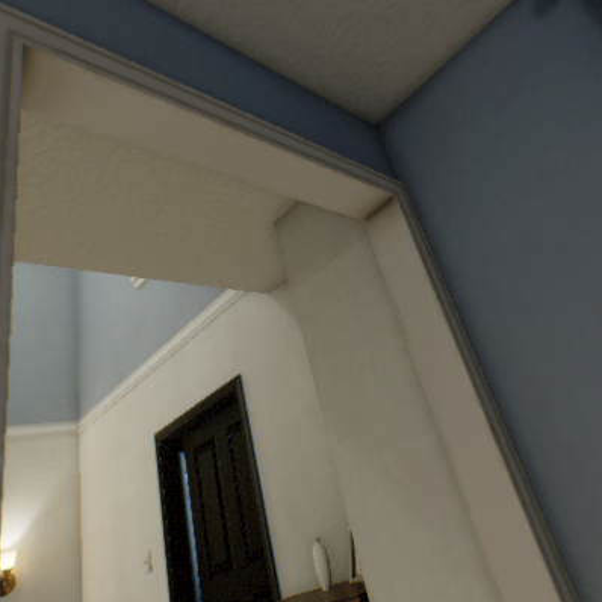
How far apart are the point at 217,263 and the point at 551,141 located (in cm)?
172

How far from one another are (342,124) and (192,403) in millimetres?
2416

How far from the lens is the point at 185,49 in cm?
129

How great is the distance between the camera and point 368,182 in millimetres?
1557

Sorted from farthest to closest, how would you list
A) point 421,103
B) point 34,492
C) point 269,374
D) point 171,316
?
point 34,492
point 171,316
point 269,374
point 421,103

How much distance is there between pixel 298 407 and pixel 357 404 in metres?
0.92

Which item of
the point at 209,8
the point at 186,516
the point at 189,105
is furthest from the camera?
the point at 186,516

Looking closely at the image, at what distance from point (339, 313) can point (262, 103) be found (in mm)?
871

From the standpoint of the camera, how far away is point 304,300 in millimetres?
2114

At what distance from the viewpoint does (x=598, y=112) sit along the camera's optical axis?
1223 millimetres

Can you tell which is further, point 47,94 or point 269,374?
point 269,374

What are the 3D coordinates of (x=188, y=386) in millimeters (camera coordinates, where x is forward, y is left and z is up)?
(3602, 749, -570)

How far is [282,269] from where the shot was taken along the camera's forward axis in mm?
2778

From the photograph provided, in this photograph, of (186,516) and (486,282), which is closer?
(486,282)

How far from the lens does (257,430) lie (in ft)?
9.68

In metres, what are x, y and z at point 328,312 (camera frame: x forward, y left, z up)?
(1.99, -0.13, -0.04)

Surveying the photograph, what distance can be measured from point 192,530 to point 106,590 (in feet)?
3.51

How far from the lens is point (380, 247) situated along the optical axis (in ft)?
5.48

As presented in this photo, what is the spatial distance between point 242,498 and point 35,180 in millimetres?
2257

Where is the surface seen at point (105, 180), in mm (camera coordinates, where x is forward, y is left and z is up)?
(1866, 701, 452)

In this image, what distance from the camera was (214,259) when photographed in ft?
8.26

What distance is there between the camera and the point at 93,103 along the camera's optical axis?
1081 millimetres

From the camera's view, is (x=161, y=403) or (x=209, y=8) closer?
(x=209, y=8)
